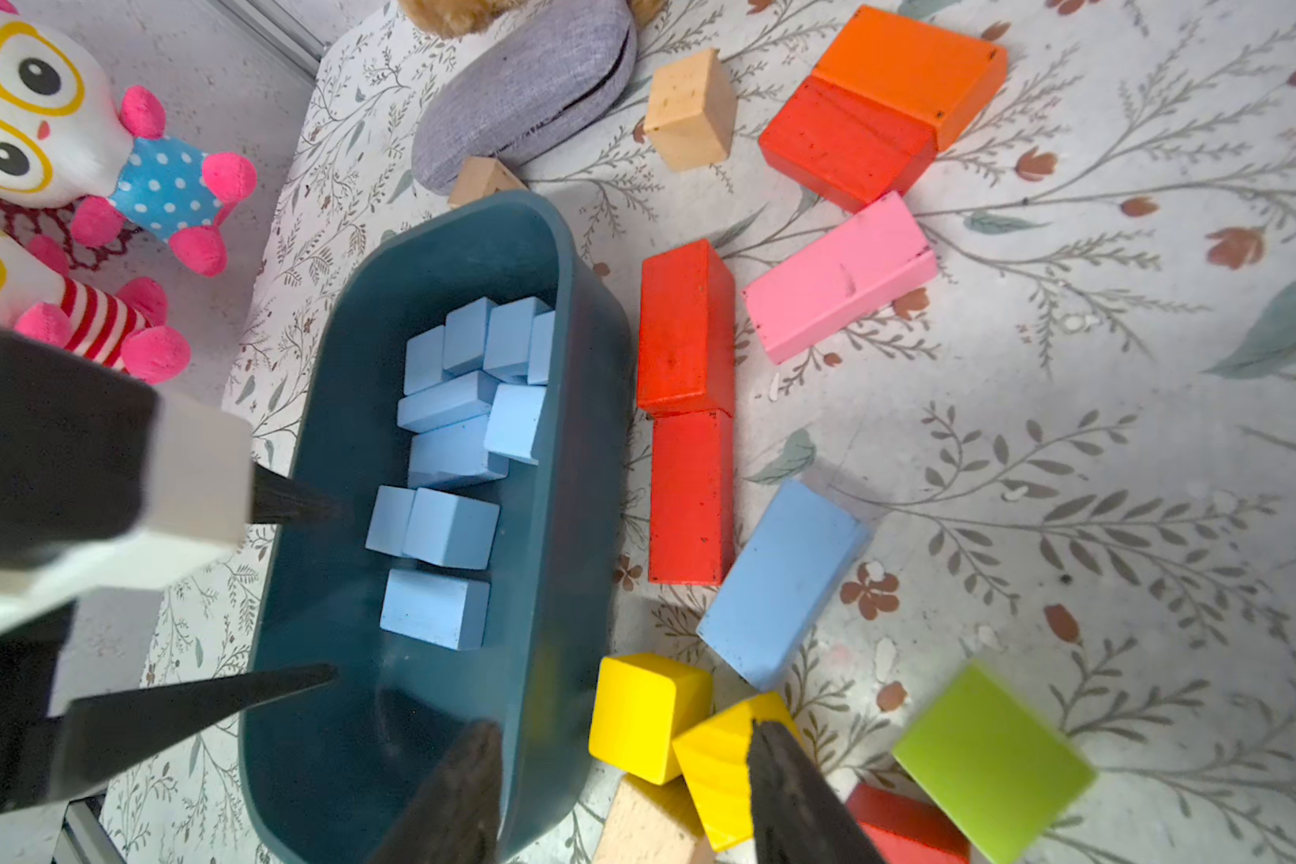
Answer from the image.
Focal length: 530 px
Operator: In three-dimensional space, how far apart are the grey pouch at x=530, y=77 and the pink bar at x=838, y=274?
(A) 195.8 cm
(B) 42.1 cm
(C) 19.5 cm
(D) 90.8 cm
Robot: C
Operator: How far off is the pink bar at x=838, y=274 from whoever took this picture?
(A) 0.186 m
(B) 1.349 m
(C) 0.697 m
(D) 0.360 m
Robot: A
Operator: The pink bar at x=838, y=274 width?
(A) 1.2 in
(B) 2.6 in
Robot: A
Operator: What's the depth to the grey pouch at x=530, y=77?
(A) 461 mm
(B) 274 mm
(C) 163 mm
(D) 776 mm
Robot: B
